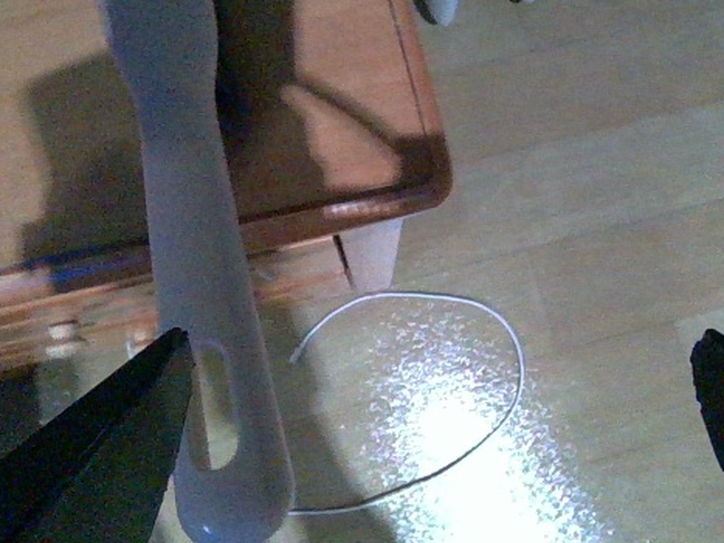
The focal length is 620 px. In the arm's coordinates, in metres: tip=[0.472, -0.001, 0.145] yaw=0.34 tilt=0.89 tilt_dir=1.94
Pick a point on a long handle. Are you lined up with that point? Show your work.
Long handle: at (203, 239)
Spot straight below the gripper: (409, 434)
Offset right in the image ≈ -0.060 m
Offset up in the image ≈ 0.038 m
Image right, in the arm's axes = (cos(yaw), sin(yaw)) = (cos(0.34), sin(0.34)) = (0.943, 0.333)
Image up, in the arm's axes = (-sin(yaw), cos(yaw)) = (-0.333, 0.943)
Move = offset right × image right + offset up × image up = -0.060 × (0.943, 0.333) + 0.038 × (-0.333, 0.943) = (-0.069, 0.016) m
New position = tip + move = (0.472, -0.001) + (-0.069, 0.016) = (0.403, 0.015) m
Distance to move = √((-0.069)² + 0.016²) = 0.071 m
Lined up (within 0.02 m)? 0.071 ≥ 0.02, so no
